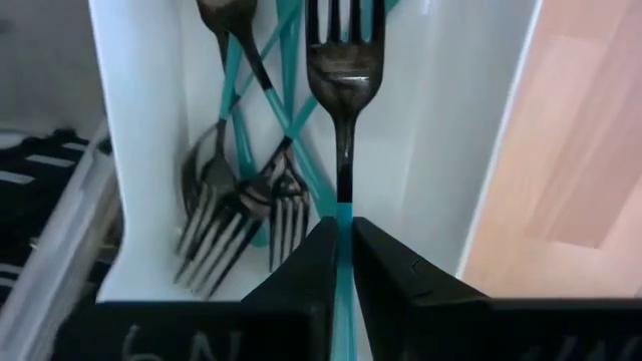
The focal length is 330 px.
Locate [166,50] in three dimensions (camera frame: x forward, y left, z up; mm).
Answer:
(152, 71, 61)

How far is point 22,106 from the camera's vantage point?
1.132m

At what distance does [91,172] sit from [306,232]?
12.2cm

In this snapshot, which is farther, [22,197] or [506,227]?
[22,197]

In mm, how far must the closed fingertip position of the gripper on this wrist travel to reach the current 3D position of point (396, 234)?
92

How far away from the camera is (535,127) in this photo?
0.538ft

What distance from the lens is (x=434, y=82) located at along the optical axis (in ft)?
0.529

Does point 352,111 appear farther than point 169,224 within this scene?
No

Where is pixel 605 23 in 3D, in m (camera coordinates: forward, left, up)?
(0.144, -0.127, 0.070)

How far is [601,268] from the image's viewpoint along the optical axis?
0.616 ft

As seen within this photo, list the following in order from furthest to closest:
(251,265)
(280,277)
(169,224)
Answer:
(251,265) → (169,224) → (280,277)

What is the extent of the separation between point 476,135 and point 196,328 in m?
0.169

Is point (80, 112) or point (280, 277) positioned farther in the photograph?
point (80, 112)

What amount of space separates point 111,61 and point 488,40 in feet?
0.529

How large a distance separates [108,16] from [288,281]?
0.118 meters

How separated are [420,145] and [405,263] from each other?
0.112m

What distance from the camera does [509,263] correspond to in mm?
194

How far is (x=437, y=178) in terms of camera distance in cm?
18.0

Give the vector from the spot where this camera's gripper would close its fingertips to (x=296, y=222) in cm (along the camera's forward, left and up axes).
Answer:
(7.8, 2.3, -0.5)

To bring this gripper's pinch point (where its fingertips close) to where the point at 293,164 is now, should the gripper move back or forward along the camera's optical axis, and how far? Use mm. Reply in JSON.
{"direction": "forward", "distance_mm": 69}

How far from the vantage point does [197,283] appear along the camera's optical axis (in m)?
0.170

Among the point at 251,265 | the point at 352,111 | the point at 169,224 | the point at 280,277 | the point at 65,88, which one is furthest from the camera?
the point at 65,88

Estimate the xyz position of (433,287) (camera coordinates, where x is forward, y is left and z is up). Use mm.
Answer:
(64, -22, -21)

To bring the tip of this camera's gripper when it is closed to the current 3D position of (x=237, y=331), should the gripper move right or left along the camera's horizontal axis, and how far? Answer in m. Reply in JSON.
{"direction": "left", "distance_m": 0.019}

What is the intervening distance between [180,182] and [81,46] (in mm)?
1178

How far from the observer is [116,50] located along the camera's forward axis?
4.87 inches

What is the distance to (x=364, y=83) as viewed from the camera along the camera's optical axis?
98 millimetres
